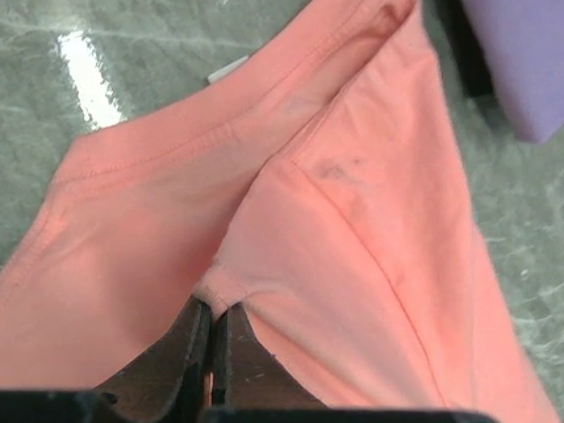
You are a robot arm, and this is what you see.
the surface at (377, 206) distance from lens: 28 centimeters
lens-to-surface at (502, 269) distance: 35 centimeters
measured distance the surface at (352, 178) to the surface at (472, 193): 10 centimeters
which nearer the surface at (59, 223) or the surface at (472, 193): the surface at (59, 223)
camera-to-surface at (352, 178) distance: 28 centimeters
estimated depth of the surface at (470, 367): 30 centimeters
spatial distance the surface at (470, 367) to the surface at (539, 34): 18 centimeters
